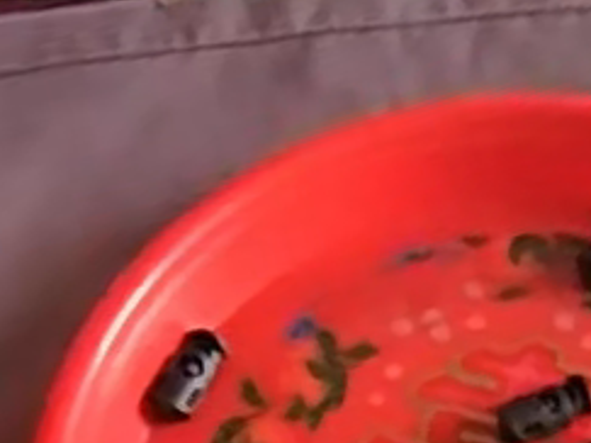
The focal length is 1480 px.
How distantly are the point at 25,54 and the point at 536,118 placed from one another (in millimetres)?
187

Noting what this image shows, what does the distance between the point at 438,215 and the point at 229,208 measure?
2.58 inches

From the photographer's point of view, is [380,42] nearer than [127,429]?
No

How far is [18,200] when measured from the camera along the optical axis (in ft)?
1.586

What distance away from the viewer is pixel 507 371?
1.396 feet

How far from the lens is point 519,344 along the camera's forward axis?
1.418 ft

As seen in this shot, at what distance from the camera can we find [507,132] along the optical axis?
0.451m

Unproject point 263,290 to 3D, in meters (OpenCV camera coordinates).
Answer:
(-0.010, 0.021, 0.451)

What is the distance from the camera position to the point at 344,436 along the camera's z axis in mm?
417

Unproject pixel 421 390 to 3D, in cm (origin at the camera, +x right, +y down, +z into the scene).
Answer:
(3.7, 4.9, 42.5)

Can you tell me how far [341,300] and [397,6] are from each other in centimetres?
12.8

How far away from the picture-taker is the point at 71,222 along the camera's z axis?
0.478m

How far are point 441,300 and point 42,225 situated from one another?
130 mm

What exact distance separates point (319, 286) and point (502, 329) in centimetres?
5.8

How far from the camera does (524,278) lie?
445 millimetres

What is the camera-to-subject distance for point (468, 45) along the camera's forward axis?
517 millimetres

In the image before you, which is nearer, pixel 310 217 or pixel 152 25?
pixel 310 217

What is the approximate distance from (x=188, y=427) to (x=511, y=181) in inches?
4.92

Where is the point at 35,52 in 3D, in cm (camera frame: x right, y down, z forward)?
(-9.1, -5.9, 52.8)

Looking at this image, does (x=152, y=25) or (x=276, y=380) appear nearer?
(x=276, y=380)

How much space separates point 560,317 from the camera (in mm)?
435
